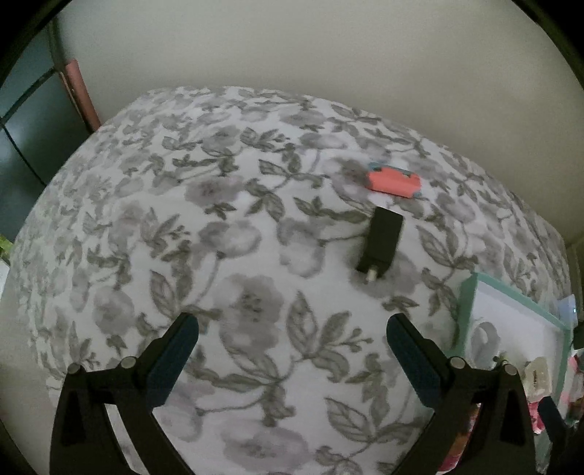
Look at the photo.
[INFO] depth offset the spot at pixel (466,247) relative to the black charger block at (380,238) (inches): 1.2
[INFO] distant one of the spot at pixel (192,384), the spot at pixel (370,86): spot at pixel (370,86)
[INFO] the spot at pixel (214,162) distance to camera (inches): 11.1
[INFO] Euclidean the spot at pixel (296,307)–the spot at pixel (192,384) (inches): 4.7
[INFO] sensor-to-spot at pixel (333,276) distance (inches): 8.1
